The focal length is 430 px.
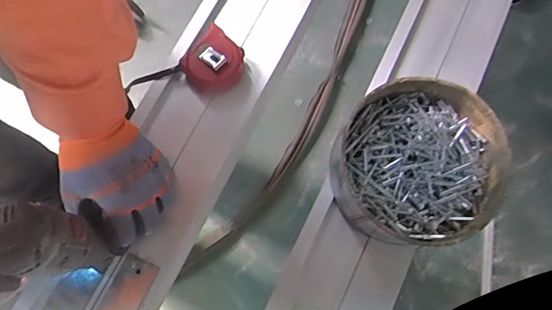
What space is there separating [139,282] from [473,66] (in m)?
0.62

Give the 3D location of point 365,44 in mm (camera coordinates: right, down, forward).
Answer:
(242, -296, 1145)

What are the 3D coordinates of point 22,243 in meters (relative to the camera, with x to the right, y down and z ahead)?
(-0.184, 0.064, 0.309)

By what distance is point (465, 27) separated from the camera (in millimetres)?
695

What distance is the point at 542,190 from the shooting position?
1.14 metres

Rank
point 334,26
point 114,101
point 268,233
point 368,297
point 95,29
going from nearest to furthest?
point 95,29, point 114,101, point 368,297, point 268,233, point 334,26

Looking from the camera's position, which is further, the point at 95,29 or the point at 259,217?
the point at 259,217

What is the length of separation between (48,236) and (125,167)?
12.1 centimetres

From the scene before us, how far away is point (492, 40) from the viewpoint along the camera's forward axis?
63.9 cm

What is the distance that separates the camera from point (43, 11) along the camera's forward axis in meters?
0.27

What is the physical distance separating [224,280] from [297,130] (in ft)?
1.41

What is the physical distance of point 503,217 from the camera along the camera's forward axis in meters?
1.14

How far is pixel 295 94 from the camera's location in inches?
46.96

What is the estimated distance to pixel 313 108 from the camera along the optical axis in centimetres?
116.4

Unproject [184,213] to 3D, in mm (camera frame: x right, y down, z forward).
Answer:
(-106, 68, 495)

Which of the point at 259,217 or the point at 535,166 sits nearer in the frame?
the point at 259,217

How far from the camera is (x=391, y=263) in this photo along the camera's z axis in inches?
18.68

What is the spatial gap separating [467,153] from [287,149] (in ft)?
2.27

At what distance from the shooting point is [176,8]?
128.9cm

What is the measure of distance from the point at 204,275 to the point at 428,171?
2.391ft

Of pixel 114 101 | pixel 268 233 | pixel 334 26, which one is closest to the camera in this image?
pixel 114 101

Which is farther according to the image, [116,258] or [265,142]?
[265,142]
